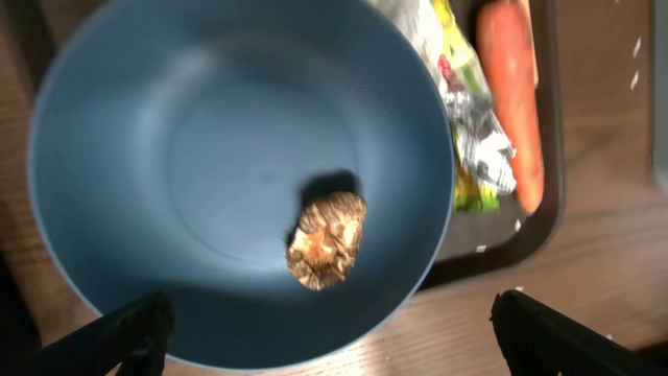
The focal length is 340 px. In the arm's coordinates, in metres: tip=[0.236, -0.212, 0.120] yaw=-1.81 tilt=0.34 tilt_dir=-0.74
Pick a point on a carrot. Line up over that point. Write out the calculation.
Carrot: pixel (504, 30)
Going straight down, the gripper lands at: (305, 219)
Offset right in the picture: about 0.112 m
Offset up in the picture: about 0.107 m
Picture right, in the arm's axes = (cos(yaw), sin(yaw)) = (cos(-1.81), sin(-1.81)) = (-0.237, -0.972)
Picture up, in the arm's axes = (-sin(yaw), cos(yaw)) = (0.972, -0.237)
Move = offset right * picture right + offset up * picture up = 0.112 * (-0.237, -0.972) + 0.107 * (0.972, -0.237) = (0.077, -0.134) m
New position = tip + move = (0.236, -0.212) + (0.077, -0.134) = (0.313, -0.346) m
Distance to move = sqrt(0.077^2 + (-0.134)^2) = 0.155 m
Lined up already (within 0.02 m)? 0.155 >= 0.02, so no
